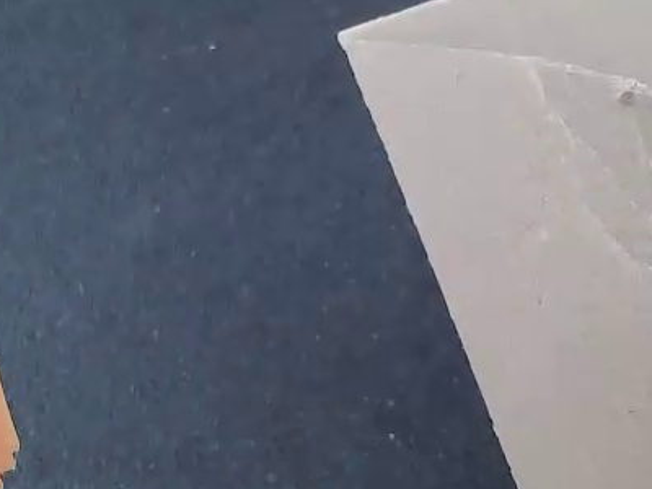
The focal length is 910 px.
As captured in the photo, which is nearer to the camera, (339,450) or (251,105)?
(339,450)

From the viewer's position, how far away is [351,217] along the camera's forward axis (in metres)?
0.300

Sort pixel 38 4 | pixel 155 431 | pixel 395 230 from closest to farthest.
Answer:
pixel 155 431 → pixel 395 230 → pixel 38 4

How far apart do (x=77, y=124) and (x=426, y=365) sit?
14.6 cm

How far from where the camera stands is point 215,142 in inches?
12.09

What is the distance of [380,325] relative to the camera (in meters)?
0.287

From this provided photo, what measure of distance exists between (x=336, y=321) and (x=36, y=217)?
107 mm

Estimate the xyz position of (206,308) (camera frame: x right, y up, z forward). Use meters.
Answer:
(-0.038, -0.020, 0.285)

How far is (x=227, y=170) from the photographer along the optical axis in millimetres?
304

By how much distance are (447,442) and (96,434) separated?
109 millimetres

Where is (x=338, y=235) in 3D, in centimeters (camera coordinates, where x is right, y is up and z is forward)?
(0.4, 0.3, 29.8)

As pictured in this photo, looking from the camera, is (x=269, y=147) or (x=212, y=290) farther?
(x=269, y=147)

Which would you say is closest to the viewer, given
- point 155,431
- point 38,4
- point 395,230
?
point 155,431

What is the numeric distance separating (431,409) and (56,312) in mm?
124

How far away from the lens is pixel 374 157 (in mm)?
310

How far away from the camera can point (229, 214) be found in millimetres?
298

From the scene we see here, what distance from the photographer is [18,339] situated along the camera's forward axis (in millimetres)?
275

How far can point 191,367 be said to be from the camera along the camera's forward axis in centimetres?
27.7

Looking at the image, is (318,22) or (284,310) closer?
(284,310)

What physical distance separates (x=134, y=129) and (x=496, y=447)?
0.162 meters

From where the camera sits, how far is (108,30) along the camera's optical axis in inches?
12.68

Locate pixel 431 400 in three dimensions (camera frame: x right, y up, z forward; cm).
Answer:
(3.3, -4.9, 27.9)

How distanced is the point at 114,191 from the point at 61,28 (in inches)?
2.93
